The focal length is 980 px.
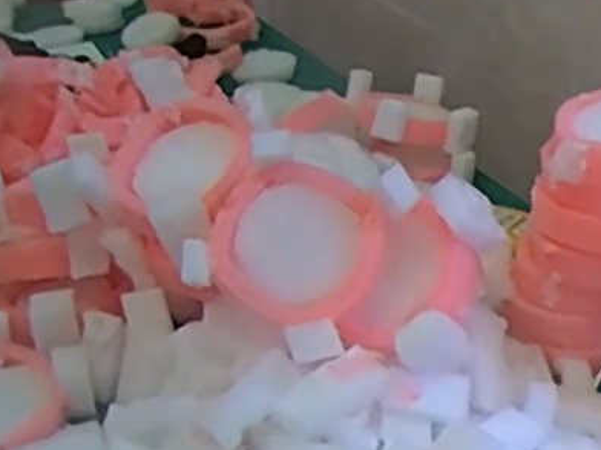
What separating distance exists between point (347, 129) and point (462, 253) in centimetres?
41.5

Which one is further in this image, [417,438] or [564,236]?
[564,236]

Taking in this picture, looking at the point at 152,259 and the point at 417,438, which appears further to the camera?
the point at 152,259

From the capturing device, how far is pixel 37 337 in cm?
69.4

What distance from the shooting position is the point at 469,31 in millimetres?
1244

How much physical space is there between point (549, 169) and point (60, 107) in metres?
0.437

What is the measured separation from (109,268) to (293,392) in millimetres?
223

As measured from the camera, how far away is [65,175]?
648mm

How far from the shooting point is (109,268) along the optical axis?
70.8cm

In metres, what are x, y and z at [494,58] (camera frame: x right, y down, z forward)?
(0.242, -0.208, 1.230)

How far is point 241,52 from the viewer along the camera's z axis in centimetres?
126.9

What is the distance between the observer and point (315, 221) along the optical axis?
59.0 centimetres

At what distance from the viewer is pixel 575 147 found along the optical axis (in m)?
0.624

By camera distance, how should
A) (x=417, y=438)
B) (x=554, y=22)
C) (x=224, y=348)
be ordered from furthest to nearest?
1. (x=554, y=22)
2. (x=224, y=348)
3. (x=417, y=438)

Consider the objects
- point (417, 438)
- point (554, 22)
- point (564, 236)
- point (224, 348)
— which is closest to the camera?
point (417, 438)

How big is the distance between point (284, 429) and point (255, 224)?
126 mm

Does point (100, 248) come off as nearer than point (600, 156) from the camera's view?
No

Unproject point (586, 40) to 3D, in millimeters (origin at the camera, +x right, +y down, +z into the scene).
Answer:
(327, -211, 1128)

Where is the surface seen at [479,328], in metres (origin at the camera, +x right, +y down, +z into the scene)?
(0.112, 0.065, 0.616)

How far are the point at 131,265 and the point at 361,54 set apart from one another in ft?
3.595

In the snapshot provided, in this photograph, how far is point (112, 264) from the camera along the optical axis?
2.307 ft

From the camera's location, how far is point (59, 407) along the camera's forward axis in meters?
0.651

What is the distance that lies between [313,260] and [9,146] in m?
0.377
